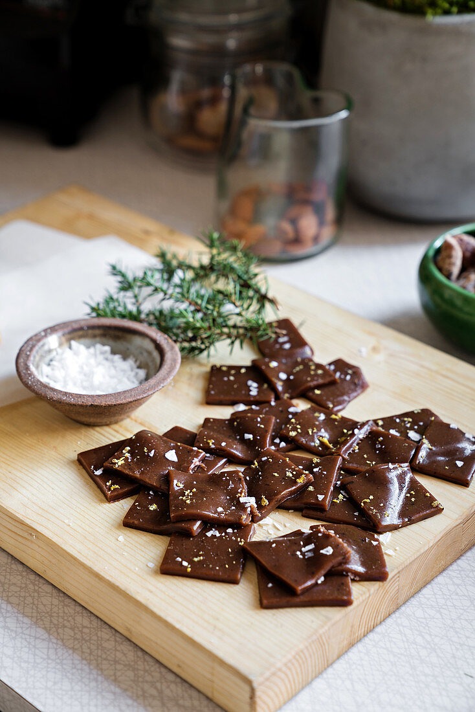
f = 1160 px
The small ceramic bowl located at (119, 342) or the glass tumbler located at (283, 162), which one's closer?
small ceramic bowl
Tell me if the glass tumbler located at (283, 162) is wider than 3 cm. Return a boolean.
true
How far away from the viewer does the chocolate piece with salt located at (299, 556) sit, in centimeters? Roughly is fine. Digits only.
46
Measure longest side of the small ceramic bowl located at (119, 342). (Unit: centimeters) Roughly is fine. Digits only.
7
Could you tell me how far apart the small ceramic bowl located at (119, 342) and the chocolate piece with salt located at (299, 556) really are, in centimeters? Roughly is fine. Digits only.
15
